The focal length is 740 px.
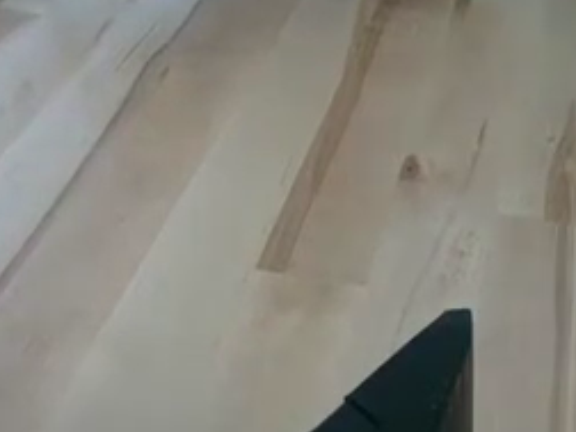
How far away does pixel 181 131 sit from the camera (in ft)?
1.18

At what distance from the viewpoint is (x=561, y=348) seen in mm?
247

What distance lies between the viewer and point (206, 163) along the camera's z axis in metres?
0.34

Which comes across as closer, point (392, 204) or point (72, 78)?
point (392, 204)

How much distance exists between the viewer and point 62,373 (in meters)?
0.28

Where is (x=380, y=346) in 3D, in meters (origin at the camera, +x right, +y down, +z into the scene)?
(0.033, 0.046, 0.261)

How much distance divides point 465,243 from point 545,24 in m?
0.17

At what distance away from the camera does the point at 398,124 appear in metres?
0.34

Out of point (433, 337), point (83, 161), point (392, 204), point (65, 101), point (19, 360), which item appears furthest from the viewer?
point (65, 101)

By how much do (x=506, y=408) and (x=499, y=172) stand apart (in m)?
0.11

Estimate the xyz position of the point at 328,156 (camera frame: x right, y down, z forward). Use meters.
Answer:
(0.019, -0.026, 0.334)

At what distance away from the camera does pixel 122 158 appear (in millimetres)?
351

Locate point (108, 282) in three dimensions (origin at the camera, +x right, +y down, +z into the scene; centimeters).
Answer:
(-6.4, 2.5, 30.1)

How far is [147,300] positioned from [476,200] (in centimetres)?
13.4

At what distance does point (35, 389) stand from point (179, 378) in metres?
0.05

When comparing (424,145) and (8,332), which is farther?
(424,145)

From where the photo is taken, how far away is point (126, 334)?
0.928 feet

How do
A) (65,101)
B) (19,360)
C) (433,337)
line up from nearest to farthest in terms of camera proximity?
(433,337) < (19,360) < (65,101)

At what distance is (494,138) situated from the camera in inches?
12.91

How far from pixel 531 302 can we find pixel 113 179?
185 millimetres

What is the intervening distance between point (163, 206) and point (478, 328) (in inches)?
5.55

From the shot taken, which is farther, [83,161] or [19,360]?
[83,161]

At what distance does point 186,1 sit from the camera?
0.44 m
